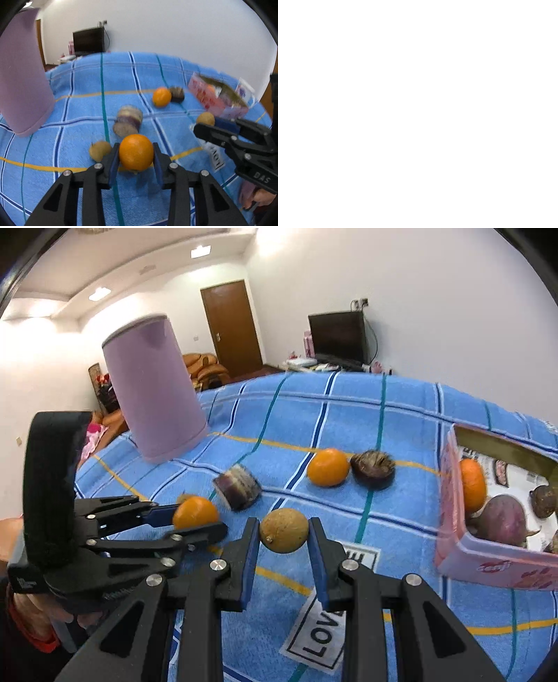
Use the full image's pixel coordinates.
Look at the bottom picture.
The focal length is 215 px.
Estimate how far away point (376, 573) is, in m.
0.129
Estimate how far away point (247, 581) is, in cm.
7.4
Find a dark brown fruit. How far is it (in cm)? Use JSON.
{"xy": [374, 469], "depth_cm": 18.6}
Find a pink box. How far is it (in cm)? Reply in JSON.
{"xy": [450, 507], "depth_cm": 12.4}
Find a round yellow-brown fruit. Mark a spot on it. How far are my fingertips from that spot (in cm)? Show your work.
Where the fingertips would meet: pixel (283, 528), depth ≈ 12.9 cm
Round yellow-brown fruit: pixel (284, 531), depth ≈ 10.6 cm
Forward = object depth - fingertip depth = 10.6 - 12.9 = -2.3 cm
Right of the fingertips ≈ 0.0 cm
Down from the fingertips ≈ -0.5 cm
Distance = √(forward² + right² + down²) = √((-2.3)² + 0.0² + (-0.5)²) = 2.4 cm
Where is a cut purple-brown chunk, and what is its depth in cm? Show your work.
Pixel: (237, 486)
Edge pixels: (225, 470), (250, 505)
Size in pixels = √((250 - 225)² + (505 - 470)²) = 43 px
Actual size ≈ 4.1 cm
Depth = focal length · actual size / size in pixels = 215 · 4.1 / 43 = 20.5 cm
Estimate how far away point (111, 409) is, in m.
2.550
